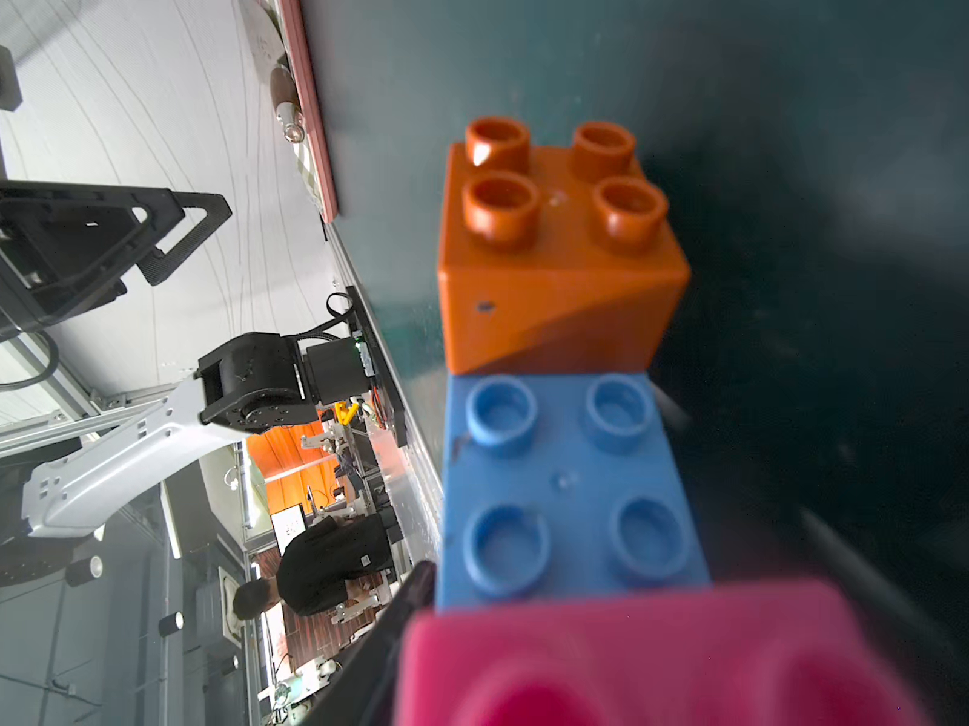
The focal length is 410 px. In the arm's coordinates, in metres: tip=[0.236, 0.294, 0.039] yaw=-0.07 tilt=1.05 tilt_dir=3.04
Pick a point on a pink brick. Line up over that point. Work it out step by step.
Pink brick: pixel (651, 653)
Where the gripper would land: (621, 533)
Gap right in the picture ≈ 0.041 m
Gap up in the picture ≈ 0.044 m, after correcting for the viewing angle (in raw pixels, the point is below the landing spot)
Picture right, in the arm's axes = (cos(yaw), sin(yaw)) = (cos(-0.07), sin(-0.07)) = (0.998, -0.070)
Picture up, in the arm's axes = (-sin(yaw), cos(yaw)) = (0.070, 0.998)
Move = gap right · picture right + gap up · picture up = 0.041 · (0.998, -0.070) + 0.044 · (0.070, 0.998) = (0.044, 0.041) m
Goal = tip + move = (0.236, 0.294) + (0.044, 0.041) = (0.280, 0.335) m
Length of the move = √(0.044² + 0.041²) = 0.060 m
Lined up already (within 0.02 m)? 0.060 ≥ 0.02, so no
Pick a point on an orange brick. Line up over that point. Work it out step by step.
Orange brick: pixel (555, 250)
Where the gripper would land: (621, 533)
Gap right in the picture ≈ 0.008 m, after correcting for the viewing angle (in raw pixels, the point is left of the landing spot)
Gap up in the picture ≈ 0.075 m
Picture right, in the arm's axes = (cos(yaw), sin(yaw)) = (cos(-0.07), sin(-0.07)) = (0.998, -0.070)
Picture up, in the arm's axes = (-sin(yaw), cos(yaw)) = (0.070, 0.998)
Move = gap right · picture right + gap up · picture up = 0.008 · (0.998, -0.070) + 0.075 · (0.070, 0.998) = (0.013, 0.074) m
Goal = tip + move = (0.236, 0.294) + (0.013, 0.074) = (0.249, 0.368) m
Length of the move = √(0.013² + 0.074²) = 0.075 m
Lined up already (within 0.02 m)? 0.075 ≥ 0.02, so no
